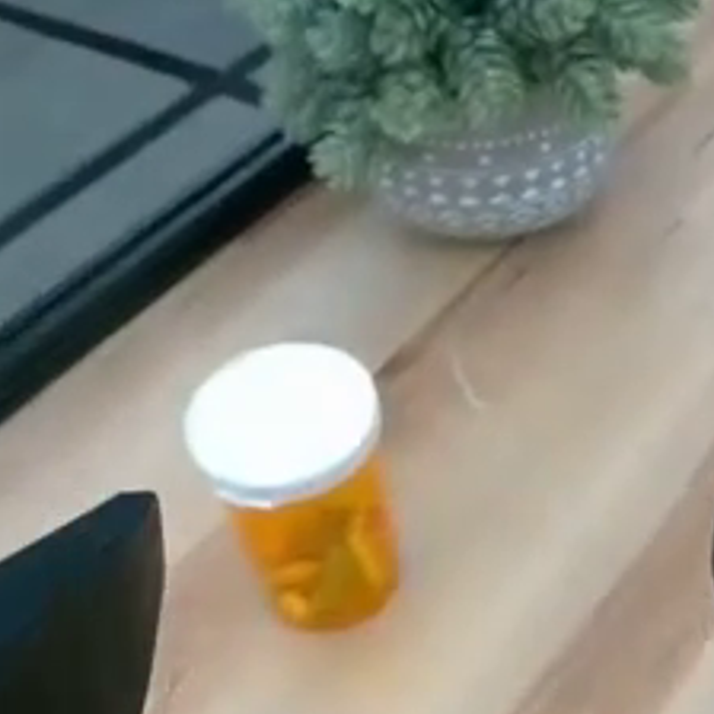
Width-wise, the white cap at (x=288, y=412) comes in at 4.7 cm.
